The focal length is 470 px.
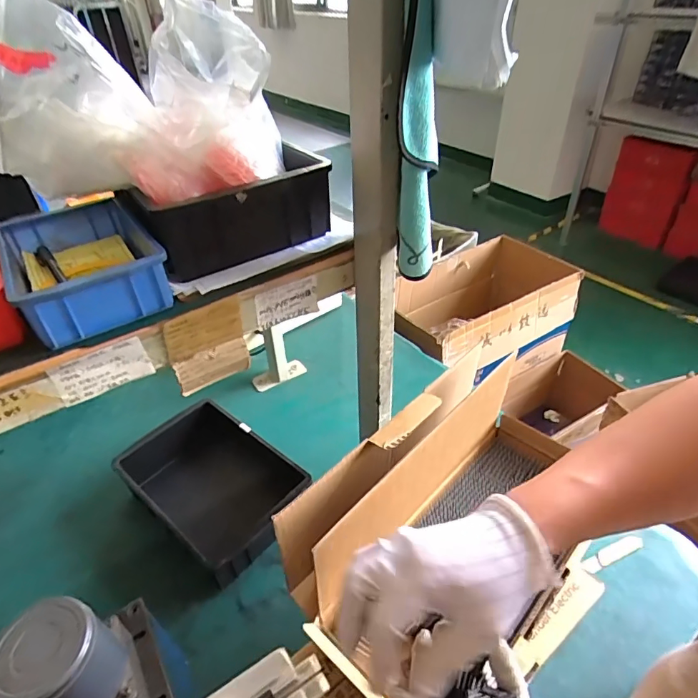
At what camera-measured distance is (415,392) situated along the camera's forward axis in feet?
3.555

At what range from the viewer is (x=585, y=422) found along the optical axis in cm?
152.2

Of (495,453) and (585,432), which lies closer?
(495,453)

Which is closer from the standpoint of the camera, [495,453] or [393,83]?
[393,83]

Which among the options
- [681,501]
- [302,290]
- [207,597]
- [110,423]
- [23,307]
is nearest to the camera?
[681,501]

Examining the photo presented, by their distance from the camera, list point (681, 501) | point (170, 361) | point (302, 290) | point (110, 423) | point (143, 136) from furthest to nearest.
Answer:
point (110, 423) > point (302, 290) > point (170, 361) > point (143, 136) > point (681, 501)

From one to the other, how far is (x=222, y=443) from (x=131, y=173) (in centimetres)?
53.6

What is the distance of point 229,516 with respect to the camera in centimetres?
82.2

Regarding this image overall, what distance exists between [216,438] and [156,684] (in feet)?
1.477

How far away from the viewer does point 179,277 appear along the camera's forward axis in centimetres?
50.7

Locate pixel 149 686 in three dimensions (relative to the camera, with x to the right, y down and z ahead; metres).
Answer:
(-0.189, 0.319, 0.441)

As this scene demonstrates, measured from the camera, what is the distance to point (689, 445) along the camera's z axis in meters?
0.348

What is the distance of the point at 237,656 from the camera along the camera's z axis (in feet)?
2.078

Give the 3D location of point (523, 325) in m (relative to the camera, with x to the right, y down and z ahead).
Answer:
(0.577, -0.079, 1.552)

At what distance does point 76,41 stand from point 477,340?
1.220 metres

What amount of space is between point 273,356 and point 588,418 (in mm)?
1084

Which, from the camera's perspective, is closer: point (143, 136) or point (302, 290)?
point (143, 136)

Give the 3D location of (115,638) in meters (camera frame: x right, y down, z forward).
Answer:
(-0.212, 0.264, 0.425)

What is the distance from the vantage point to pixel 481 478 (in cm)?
59.4

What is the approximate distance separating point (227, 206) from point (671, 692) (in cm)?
53.6

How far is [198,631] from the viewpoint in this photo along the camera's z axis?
668 millimetres

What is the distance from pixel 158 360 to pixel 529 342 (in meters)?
1.423

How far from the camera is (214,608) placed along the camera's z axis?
686 mm
